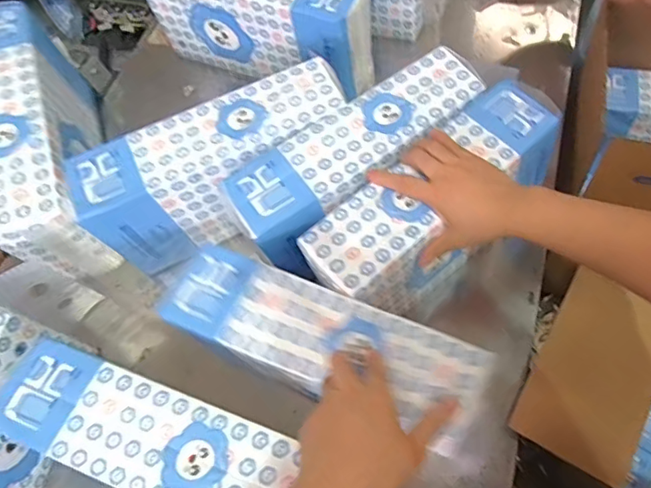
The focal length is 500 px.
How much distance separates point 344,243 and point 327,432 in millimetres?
213

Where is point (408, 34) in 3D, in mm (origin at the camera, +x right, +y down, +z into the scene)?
(140, -344, 820)

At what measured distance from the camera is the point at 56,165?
621 millimetres

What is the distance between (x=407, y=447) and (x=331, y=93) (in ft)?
1.373

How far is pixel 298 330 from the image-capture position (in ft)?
1.586

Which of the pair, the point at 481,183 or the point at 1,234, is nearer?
the point at 481,183

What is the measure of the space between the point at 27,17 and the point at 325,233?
48.7cm

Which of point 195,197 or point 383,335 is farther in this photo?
point 195,197

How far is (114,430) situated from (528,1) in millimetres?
875

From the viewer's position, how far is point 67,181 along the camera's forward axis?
615 mm

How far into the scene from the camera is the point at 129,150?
24.15 inches

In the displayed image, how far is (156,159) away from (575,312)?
51.4 centimetres

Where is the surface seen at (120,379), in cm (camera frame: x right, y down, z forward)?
(-18.3, 12.5, 49.5)

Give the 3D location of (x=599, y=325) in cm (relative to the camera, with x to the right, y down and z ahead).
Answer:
(32.0, 9.6, 54.1)

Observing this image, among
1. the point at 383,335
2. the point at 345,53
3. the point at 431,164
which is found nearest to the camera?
the point at 383,335

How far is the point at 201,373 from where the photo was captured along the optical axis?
63.6 cm

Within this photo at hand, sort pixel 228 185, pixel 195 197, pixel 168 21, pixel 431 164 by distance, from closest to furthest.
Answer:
pixel 431 164 → pixel 228 185 → pixel 195 197 → pixel 168 21

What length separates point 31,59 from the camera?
0.677m

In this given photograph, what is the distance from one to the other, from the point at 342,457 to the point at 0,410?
0.344 metres

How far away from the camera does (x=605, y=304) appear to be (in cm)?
54.1

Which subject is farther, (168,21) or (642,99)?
(168,21)

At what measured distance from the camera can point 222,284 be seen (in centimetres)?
52.2

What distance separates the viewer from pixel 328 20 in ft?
2.192
